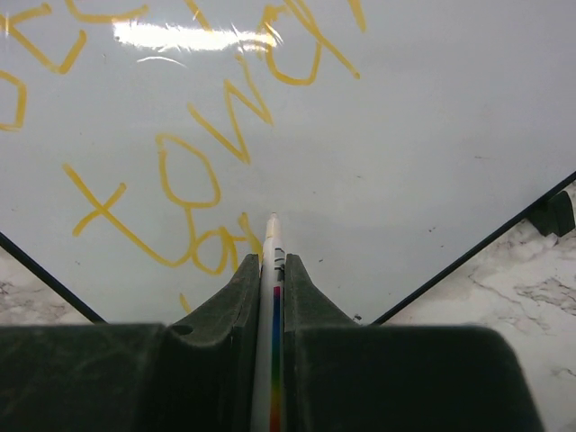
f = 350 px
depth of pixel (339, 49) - 7 inches
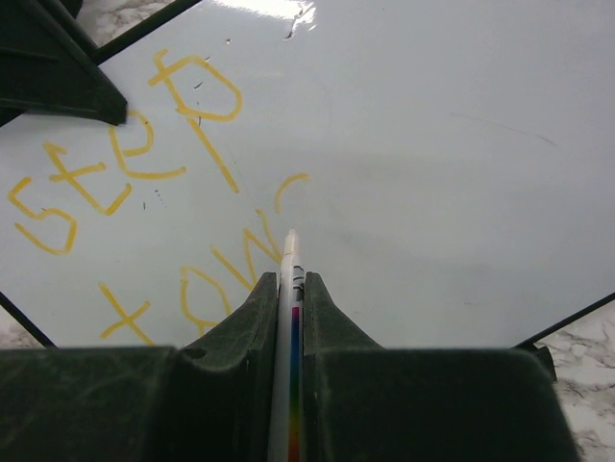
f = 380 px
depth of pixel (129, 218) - 9 inches
